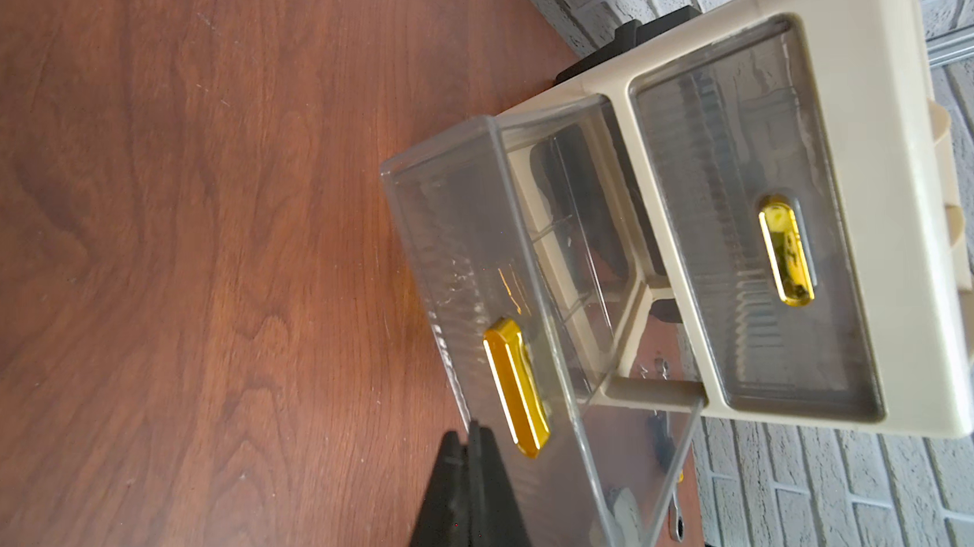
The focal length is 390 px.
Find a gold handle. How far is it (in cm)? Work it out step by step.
Position in the image: (776, 213)
Opposite edges: (772, 196), (799, 306)
Size in pixels = √((799 - 772)² + (306 - 196)²) = 113 px
True size ≈ 5.7 cm
Distance from the camera = focal length × true size / size in pixels = 390 × 5.7 / 113 = 19.7 cm
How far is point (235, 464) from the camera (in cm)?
18.0
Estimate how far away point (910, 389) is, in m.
0.192
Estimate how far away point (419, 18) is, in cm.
33.0
